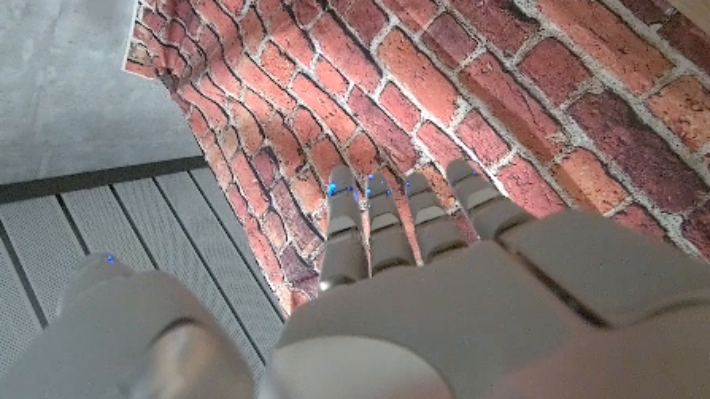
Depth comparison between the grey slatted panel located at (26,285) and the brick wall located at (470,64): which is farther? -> I think the grey slatted panel.
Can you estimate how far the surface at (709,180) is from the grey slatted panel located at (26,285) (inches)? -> About 67 in, straight-line.
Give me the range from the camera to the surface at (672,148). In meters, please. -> The depth is 0.48 m.
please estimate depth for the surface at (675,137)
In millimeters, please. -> About 482 mm.
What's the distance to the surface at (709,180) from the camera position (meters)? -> It's about 0.47 m away.
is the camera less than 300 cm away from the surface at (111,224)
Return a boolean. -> True
